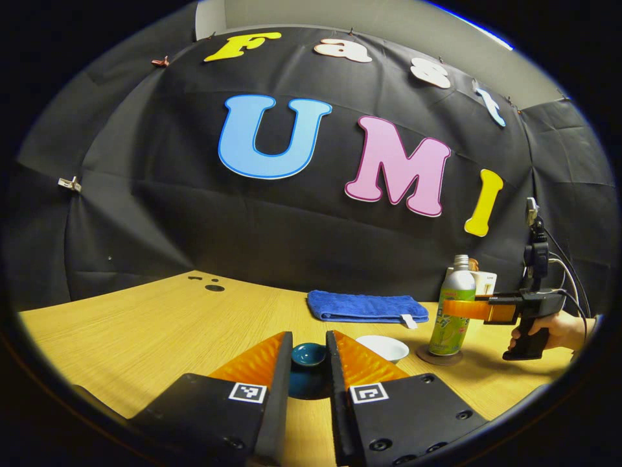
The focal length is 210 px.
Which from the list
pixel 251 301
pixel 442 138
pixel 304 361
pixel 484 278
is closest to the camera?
pixel 304 361

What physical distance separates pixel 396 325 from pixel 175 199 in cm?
74.4

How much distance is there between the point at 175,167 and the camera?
529mm

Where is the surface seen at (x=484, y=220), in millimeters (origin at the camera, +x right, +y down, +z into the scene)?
(764, -70, 683)

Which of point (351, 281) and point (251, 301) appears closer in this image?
point (251, 301)

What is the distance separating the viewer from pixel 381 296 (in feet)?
2.237

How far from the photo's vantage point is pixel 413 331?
40.0 cm

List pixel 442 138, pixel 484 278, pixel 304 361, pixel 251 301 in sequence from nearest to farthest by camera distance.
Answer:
pixel 304 361, pixel 251 301, pixel 484 278, pixel 442 138

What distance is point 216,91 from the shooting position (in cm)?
50.3

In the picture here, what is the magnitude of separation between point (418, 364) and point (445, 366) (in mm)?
52

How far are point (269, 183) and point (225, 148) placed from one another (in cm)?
18.7

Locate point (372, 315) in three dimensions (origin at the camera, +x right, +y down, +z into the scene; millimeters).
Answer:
(144, 219, 446)

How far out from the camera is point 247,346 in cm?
26.0

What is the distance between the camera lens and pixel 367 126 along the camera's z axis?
0.607 metres

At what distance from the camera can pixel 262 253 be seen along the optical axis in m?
0.638

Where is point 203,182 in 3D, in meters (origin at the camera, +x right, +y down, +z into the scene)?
(-0.326, -0.176, 0.559)

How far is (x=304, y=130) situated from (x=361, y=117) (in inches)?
8.50

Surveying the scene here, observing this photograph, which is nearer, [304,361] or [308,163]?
[304,361]

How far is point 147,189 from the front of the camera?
1.707ft

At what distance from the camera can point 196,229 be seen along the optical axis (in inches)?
23.34

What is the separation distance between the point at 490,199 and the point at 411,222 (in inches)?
18.95

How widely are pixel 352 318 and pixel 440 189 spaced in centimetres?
61.0
